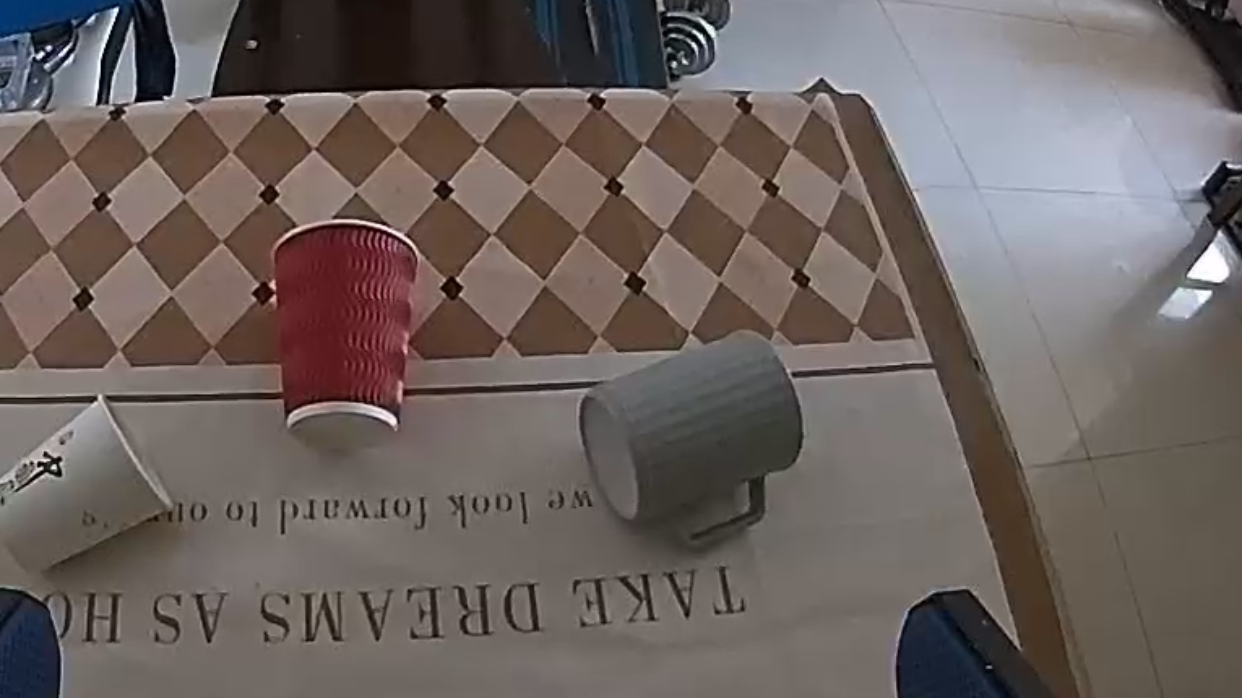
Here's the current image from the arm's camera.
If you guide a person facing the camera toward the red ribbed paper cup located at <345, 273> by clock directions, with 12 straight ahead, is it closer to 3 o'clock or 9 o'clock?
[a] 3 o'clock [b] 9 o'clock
a

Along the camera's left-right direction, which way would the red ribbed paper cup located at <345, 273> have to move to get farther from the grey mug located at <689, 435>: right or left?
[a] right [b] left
b

